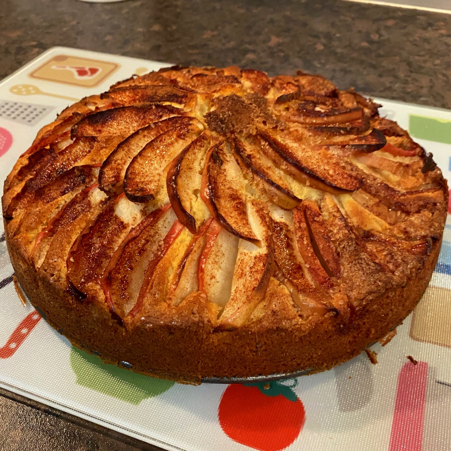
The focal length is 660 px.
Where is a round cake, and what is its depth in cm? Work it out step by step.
Location: (222, 224)
Opposite edges: (5, 224), (443, 224)
Apparent span = 443 - 5 = 438 px
Physical span ~ 23.1 cm
Depth = focal length * physical span / apparent span = 660 * 23.1 / 438 = 34.8 cm
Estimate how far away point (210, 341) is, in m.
0.320
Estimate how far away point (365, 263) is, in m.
0.332
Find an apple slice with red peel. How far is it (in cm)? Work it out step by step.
Location: (249, 272)
Opposite edges: (234, 329), (261, 206)
Apparent span = sqrt((261 - 234)**2 + (329 - 206)**2) = 126 px
Physical span ~ 6.1 cm
Depth = focal length * physical span / apparent span = 660 * 6.1 / 126 = 32.0 cm
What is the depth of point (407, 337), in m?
0.363
